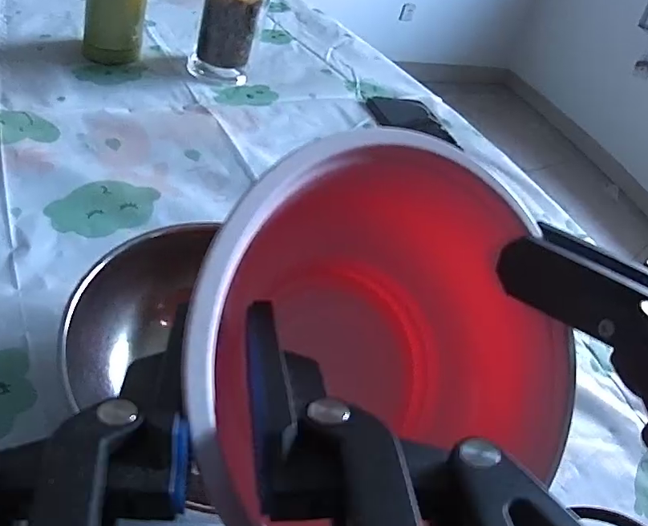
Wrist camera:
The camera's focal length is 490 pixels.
how far away is the point at column 581, row 96 from the camera in this shot
Report lengths in centimetres. 280.3 cm.
Where in the image do you see the red bowl, and how far from the camera (in centimetres)? column 392, row 336, 16.2 cm
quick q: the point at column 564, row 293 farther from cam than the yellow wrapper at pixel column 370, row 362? Not in the image.
